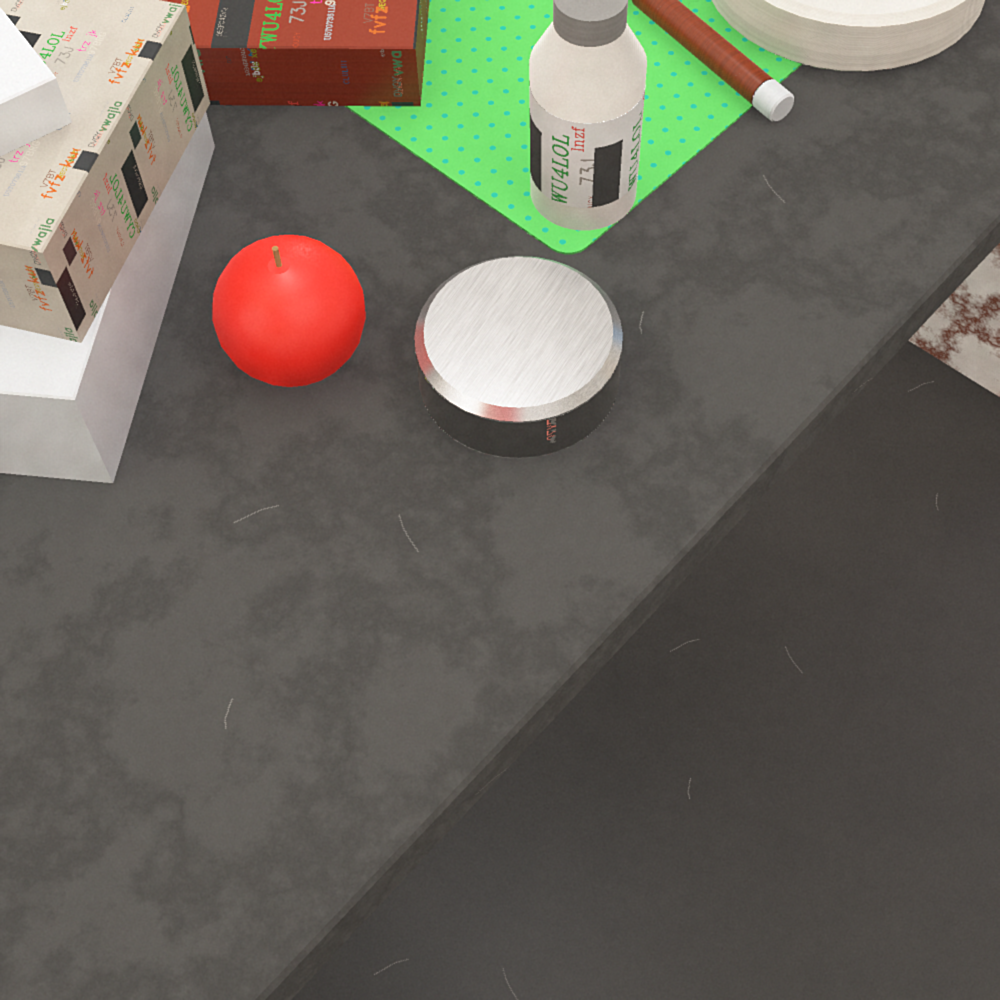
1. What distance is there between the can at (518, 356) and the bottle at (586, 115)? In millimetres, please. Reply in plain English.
The Euclidean distance from the can at (518, 356) to the bottle at (586, 115) measures 107 millimetres.
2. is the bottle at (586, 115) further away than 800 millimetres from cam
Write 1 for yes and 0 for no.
0
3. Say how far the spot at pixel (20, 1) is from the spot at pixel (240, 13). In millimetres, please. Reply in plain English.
The distance from the spot at pixel (20, 1) to the spot at pixel (240, 13) is 130 millimetres.
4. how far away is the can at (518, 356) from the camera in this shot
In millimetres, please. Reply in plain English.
The depth at the can at (518, 356) is 590 millimetres.
